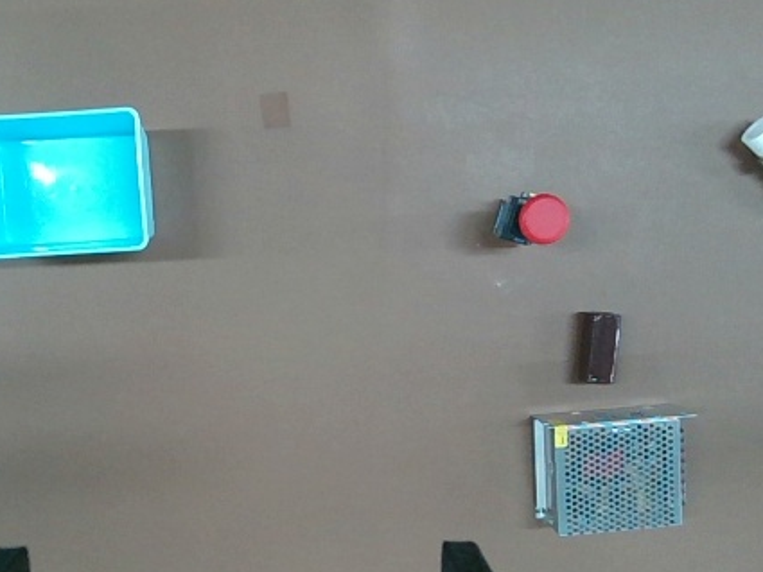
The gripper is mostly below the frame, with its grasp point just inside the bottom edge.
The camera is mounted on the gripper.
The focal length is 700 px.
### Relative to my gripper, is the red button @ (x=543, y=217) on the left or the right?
right

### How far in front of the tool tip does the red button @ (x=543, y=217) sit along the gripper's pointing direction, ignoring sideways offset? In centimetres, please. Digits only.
37.4

